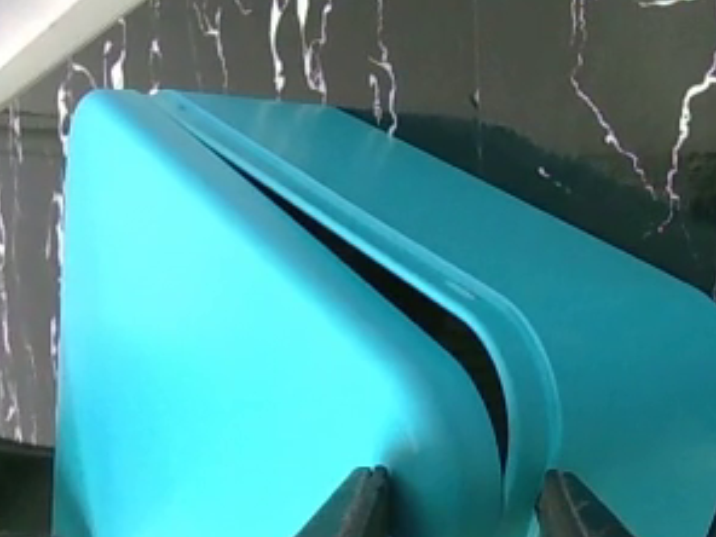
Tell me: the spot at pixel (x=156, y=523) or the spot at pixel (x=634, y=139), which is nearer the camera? The spot at pixel (x=634, y=139)
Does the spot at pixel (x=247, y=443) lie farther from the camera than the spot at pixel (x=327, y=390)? Yes
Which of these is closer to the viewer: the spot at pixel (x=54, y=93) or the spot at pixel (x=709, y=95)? The spot at pixel (x=709, y=95)
